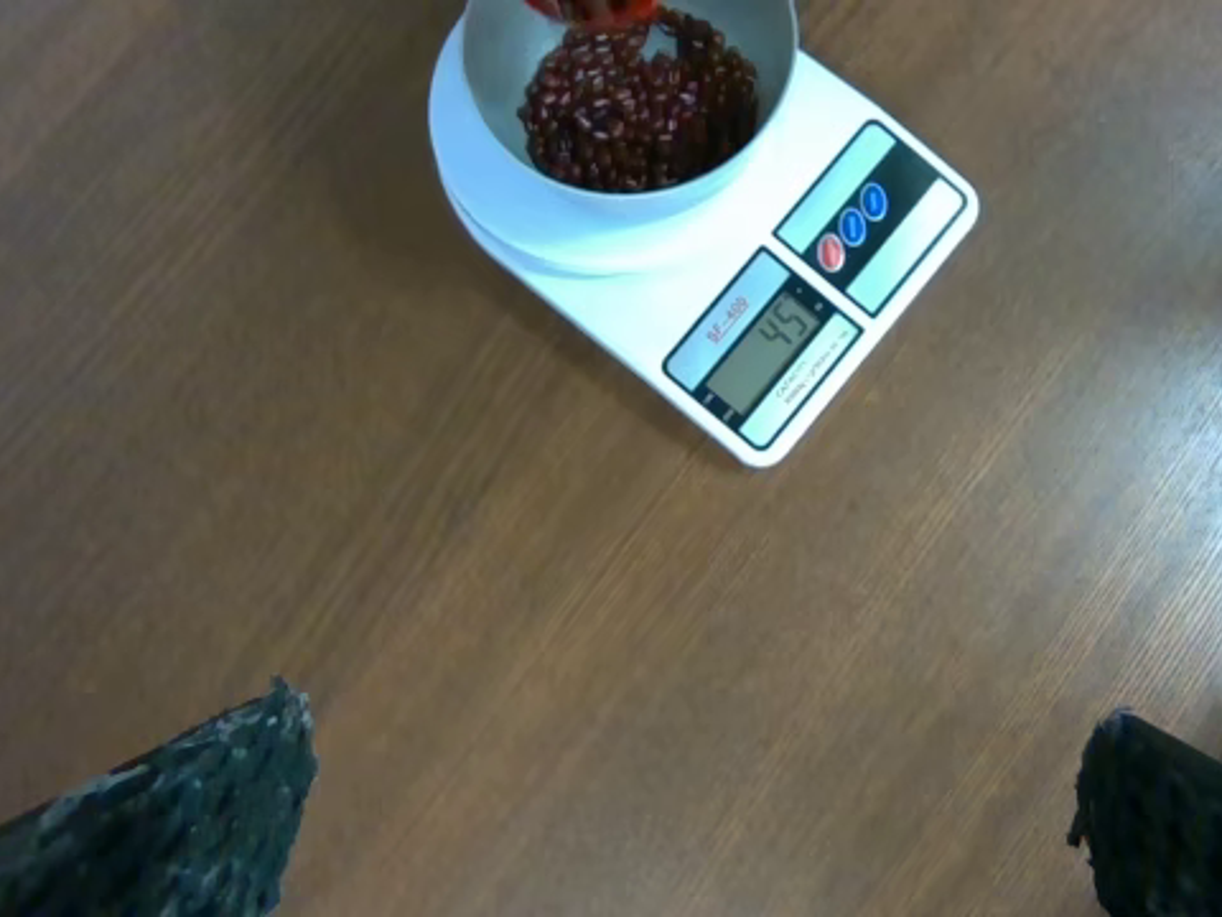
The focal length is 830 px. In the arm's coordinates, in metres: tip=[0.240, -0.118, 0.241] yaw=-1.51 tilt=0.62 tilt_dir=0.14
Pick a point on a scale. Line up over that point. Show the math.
Scale: at (739, 294)
Where the gripper would land: (742, 639)
Offset right in the picture ≈ 0.000 m
Offset up in the picture ≈ 0.140 m
Picture right, in the arm's axes = (cos(yaw), sin(yaw)) = (cos(-1.51), sin(-1.51)) = (0.061, -0.998)
Picture up, in the arm's axes = (-sin(yaw), cos(yaw)) = (0.998, 0.061)
Move = offset right · picture right + offset up · picture up = 0.000 · (0.061, -0.998) + 0.140 · (0.998, 0.061) = (0.140, 0.009) m
Goal = tip + move = (0.240, -0.118) + (0.140, 0.009) = (0.380, -0.109) m
Length of the move = √(0.140² + 0.009²) = 0.140 m
Lined up to begin with (within 0.02 m)? 0.140 ≥ 0.02, so no
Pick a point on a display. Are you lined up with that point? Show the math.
Display: at (777, 334)
Where the gripper would land: (742, 639)
Offset right in the picture ≈ 0.015 m
Offset up in the picture ≈ 0.124 m
Picture right, in the arm's axes = (cos(yaw), sin(yaw)) = (cos(-1.51), sin(-1.51)) = (0.061, -0.998)
Picture up, in the arm's axes = (-sin(yaw), cos(yaw)) = (0.998, 0.061)
Move = offset right · picture right + offset up · picture up = 0.015 · (0.061, -0.998) + 0.124 · (0.998, 0.061) = (0.125, -0.007) m
Goal = tip + move = (0.240, -0.118) + (0.125, -0.007) = (0.365, -0.125) m
Length of the move = √(0.125² + (-0.007)²) = 0.125 m
Lined up (within 0.02 m)? 0.125 ≥ 0.02, so no
